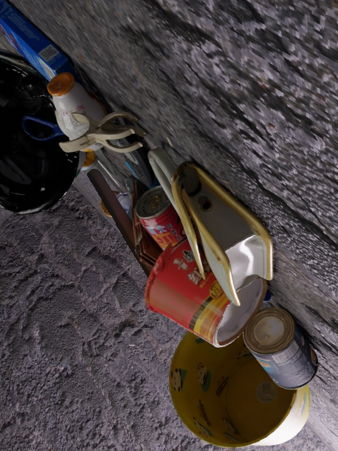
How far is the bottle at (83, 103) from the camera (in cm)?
72.6
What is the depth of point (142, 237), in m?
0.844
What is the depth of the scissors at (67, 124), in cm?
80.5
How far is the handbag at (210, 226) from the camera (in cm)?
63.3
